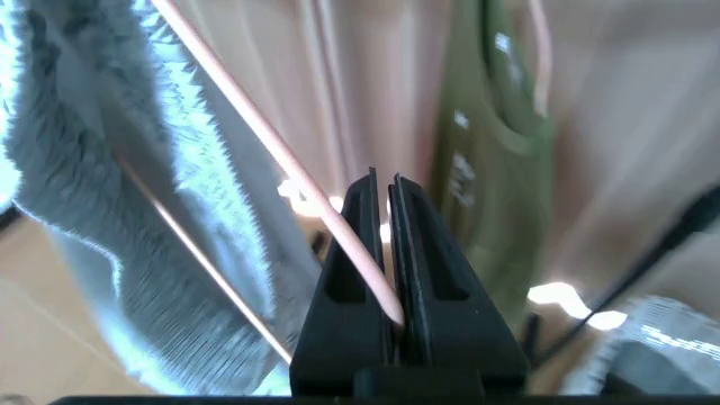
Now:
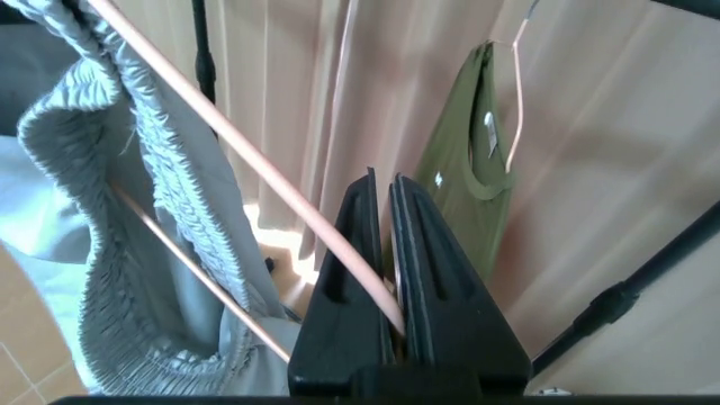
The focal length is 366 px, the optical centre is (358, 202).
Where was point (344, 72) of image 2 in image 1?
[330, 29]
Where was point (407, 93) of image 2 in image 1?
[405, 31]
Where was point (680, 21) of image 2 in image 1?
out of view
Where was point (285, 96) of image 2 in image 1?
[278, 73]
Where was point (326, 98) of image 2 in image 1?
[321, 62]
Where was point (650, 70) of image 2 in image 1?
out of view
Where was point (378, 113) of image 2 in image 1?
[379, 61]
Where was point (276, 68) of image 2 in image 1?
[259, 46]
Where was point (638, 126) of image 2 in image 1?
out of view
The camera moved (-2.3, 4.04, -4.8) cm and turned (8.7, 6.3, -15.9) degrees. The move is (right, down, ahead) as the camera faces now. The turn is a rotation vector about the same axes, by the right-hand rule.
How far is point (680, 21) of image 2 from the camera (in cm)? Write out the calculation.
In image 1: out of view, so can't triangulate
Estimated depth: about 47.6 cm
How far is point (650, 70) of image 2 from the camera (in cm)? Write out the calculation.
In image 1: out of view, so can't triangulate
Estimated depth: about 52.1 cm
